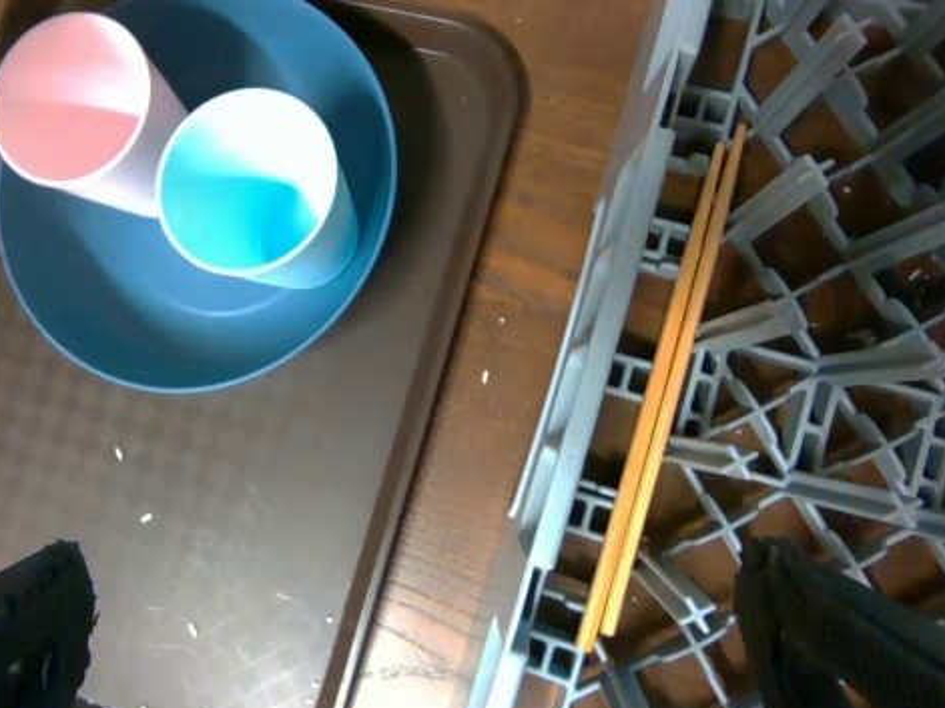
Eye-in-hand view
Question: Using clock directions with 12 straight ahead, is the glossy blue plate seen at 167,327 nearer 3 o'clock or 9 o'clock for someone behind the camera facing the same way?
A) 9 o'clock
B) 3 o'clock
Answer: A

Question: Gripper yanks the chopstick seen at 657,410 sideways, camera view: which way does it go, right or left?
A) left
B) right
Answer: A

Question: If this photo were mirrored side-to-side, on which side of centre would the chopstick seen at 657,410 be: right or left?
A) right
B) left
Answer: B

